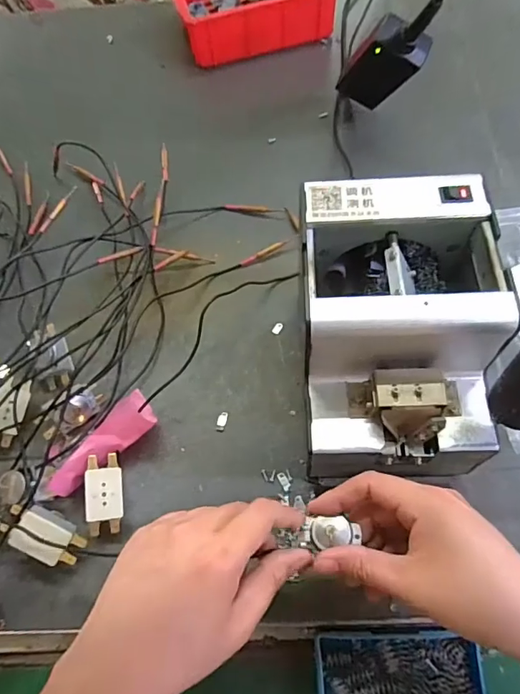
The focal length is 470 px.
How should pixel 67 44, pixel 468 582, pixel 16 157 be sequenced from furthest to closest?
pixel 67 44, pixel 16 157, pixel 468 582

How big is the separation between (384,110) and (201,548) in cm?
51.3

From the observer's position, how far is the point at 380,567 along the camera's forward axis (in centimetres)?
26.1

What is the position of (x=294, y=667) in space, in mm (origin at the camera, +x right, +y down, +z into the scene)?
(26, 241, 349)

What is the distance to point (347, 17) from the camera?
0.640m

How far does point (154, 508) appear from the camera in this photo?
0.378m

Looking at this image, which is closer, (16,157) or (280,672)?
(280,672)

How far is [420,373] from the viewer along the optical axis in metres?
0.304

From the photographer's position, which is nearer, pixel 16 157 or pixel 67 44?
pixel 16 157

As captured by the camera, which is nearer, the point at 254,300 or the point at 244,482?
the point at 244,482

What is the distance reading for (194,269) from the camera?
19.07 inches

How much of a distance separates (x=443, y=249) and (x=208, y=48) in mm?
442

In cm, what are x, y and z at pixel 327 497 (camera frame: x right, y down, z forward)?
(4.3, 9.5, 29.5)

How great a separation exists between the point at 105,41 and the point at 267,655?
2.490ft

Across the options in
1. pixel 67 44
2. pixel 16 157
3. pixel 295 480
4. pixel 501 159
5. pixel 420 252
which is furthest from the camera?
pixel 67 44

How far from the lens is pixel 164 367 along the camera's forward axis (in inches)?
17.25

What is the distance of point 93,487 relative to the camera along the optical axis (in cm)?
35.8

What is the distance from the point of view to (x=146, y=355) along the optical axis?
17.59 inches

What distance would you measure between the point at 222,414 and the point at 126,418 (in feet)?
0.273

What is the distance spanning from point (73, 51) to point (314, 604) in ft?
2.454

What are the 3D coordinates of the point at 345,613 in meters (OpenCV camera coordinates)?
(0.062, 0.194, 0.338)

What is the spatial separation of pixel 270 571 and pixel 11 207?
1.572 ft

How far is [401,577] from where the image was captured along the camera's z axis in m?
0.254
